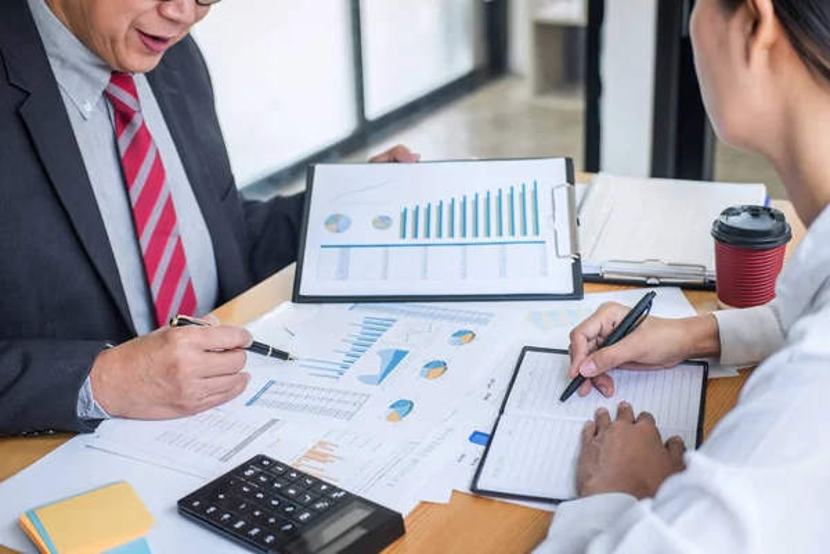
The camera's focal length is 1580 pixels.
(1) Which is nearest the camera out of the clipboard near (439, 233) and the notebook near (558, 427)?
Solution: notebook
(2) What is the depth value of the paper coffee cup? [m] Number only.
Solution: 1.65
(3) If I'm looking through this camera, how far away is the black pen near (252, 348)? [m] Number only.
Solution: 1.62
